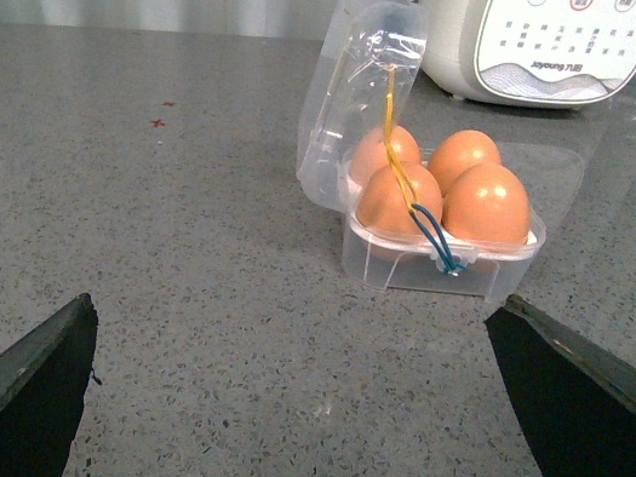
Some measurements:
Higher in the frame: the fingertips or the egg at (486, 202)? The egg at (486, 202).
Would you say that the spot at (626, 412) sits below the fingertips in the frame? Yes.
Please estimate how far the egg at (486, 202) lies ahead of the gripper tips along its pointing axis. About 12.3 cm.
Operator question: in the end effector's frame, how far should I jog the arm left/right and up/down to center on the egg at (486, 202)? 10.4 cm to the right, 4.2 cm down.
